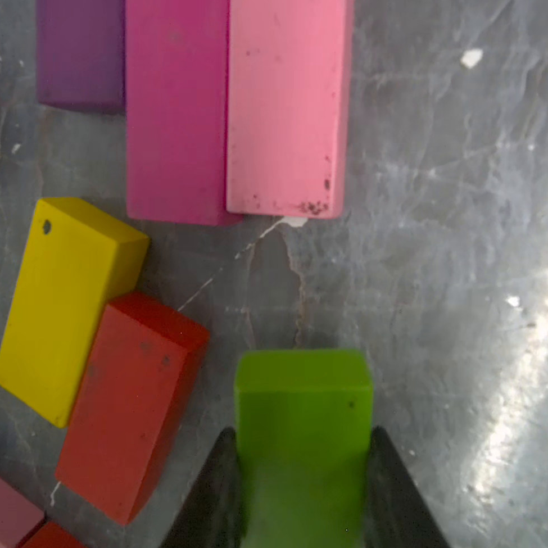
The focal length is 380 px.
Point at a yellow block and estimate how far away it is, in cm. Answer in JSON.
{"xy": [85, 252], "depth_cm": 10.8}
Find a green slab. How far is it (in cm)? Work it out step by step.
Position in the image: (302, 393)
Edges: (239, 457), (366, 457)
Size in pixels = 366 − 239 = 127 px
Actual size ≈ 2.8 cm
Depth = focal length × actual size ÷ size in pixels = 380 × 2.8 ÷ 127 = 8.4 cm
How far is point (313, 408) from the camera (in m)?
0.080
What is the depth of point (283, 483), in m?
0.083
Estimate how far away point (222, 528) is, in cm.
6.9
